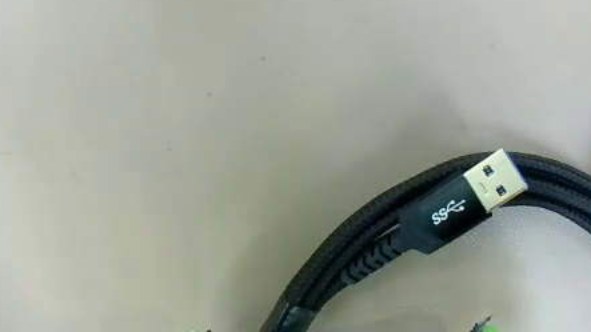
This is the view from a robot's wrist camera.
the USB plug at x=440, y=216 how wide
[m]
0.014m

What's the camera's distance to the USB plug at x=440, y=216? [m]
0.126m

How far does the USB plug at x=440, y=216 extend at its longest? [m]
0.037m

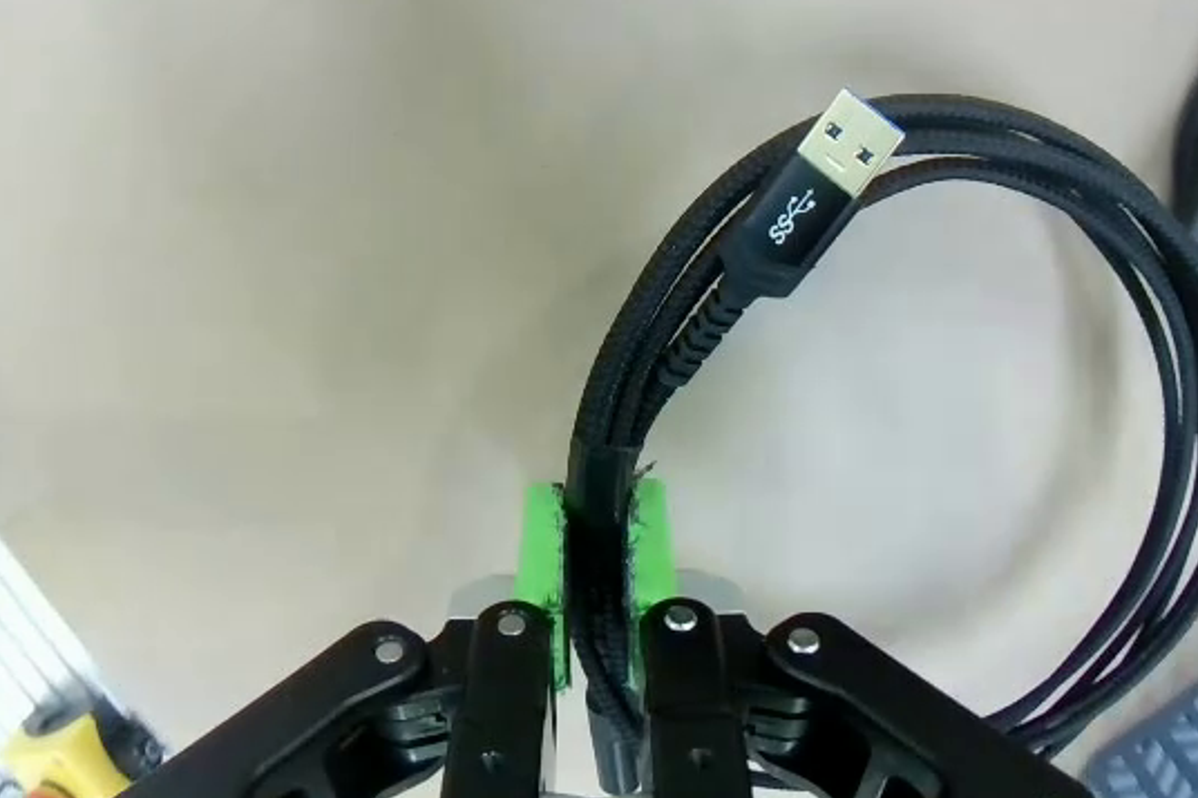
What's the camera's distance to the USB plug? [m]
0.119m

